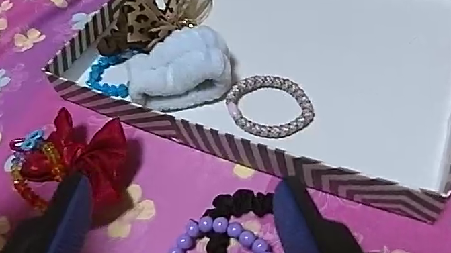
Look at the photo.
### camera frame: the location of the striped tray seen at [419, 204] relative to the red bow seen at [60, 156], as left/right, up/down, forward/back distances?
Right 219 mm, then down 8 mm, then back 118 mm

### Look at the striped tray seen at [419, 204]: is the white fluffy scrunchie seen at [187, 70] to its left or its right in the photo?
Left

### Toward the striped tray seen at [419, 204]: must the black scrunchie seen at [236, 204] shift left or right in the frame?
Right

